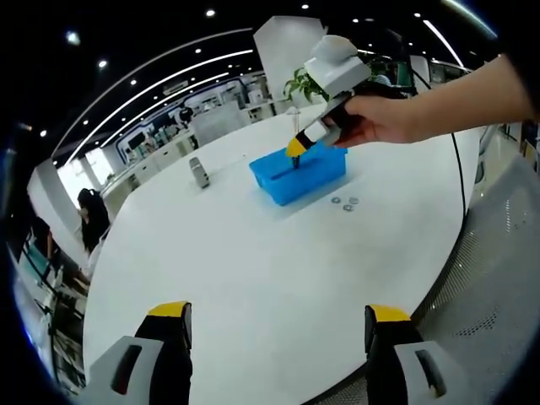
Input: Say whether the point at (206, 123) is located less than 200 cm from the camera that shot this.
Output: Yes.
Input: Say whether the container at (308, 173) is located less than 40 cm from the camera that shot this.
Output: Yes.
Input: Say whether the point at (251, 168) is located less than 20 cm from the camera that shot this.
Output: No.
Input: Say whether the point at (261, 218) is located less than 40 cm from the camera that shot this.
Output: Yes.
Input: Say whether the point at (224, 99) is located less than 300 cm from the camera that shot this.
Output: No.
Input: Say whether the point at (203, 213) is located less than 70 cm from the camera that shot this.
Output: Yes.
